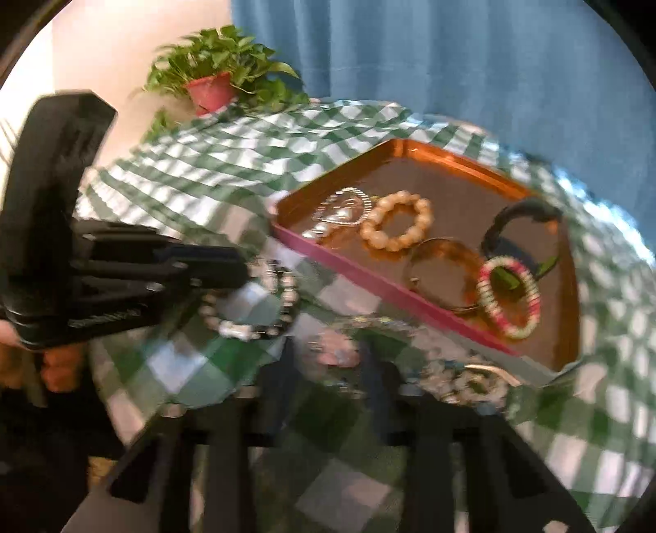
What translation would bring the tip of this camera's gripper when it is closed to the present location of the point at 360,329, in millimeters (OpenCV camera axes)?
(17, -9, 6)

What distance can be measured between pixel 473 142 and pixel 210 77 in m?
0.610

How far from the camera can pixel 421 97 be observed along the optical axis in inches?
15.80

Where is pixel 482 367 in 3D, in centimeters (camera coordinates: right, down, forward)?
(8.0, 4.6, 10.6)

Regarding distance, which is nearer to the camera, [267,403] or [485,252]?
[267,403]

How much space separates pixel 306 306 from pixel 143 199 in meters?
0.304

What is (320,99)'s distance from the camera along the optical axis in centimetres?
53.4

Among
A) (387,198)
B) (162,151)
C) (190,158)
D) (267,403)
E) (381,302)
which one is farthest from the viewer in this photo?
(162,151)

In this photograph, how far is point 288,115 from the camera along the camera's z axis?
415 millimetres

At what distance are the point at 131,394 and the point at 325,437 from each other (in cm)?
11.9

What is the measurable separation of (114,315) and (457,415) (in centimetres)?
12.8

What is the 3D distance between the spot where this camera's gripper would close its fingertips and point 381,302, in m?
0.041

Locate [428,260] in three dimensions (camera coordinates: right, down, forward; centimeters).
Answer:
(7.3, -1.3, 17.2)

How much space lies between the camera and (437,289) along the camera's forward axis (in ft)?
0.505

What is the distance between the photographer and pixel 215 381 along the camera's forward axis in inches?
4.63

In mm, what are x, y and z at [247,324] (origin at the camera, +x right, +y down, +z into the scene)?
(-47, 27, 142)

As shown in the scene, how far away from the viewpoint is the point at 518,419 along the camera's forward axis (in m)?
0.089

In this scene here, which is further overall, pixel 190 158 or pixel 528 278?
pixel 190 158

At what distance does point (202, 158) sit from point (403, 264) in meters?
0.359

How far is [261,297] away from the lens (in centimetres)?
15.4

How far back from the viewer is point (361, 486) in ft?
0.270

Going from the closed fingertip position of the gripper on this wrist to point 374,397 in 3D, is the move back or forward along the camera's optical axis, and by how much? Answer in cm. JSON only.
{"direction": "back", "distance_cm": 4.7}

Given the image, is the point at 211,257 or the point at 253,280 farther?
the point at 253,280

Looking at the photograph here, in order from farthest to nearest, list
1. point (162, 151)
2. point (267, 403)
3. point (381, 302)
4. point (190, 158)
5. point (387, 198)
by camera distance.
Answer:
point (162, 151)
point (190, 158)
point (387, 198)
point (381, 302)
point (267, 403)

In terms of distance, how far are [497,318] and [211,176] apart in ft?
1.125

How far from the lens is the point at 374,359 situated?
0.100m

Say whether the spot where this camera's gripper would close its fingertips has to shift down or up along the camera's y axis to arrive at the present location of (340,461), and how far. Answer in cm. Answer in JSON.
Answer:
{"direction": "down", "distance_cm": 4.5}
